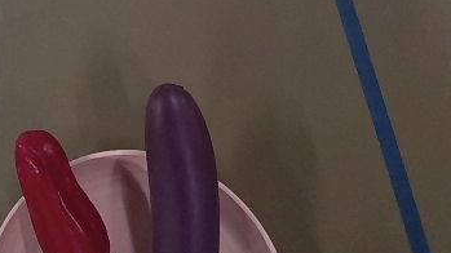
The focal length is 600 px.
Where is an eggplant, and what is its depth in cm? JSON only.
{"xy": [178, 142], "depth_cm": 33.1}
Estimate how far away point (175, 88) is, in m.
0.338
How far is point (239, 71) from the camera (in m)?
0.398
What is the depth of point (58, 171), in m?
0.371
